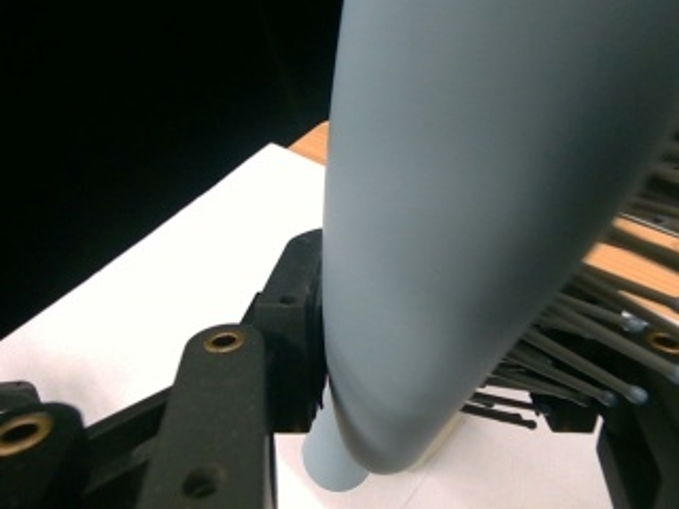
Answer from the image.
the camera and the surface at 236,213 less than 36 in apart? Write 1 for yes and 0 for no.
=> 1
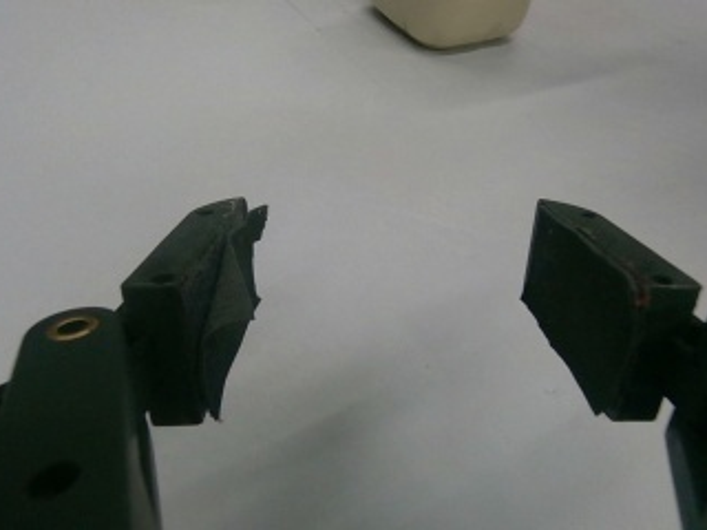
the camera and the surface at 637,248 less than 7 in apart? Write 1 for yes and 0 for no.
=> 1
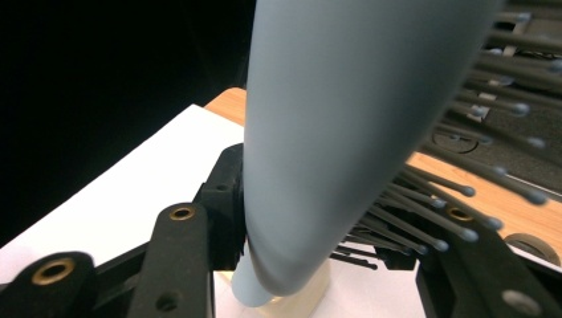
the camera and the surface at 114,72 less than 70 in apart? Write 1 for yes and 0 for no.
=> 1
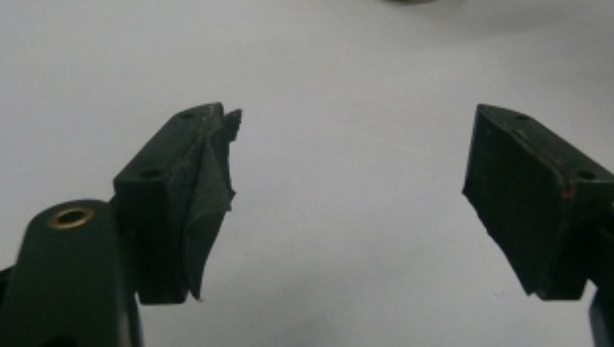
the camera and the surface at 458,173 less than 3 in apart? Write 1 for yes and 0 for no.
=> 0
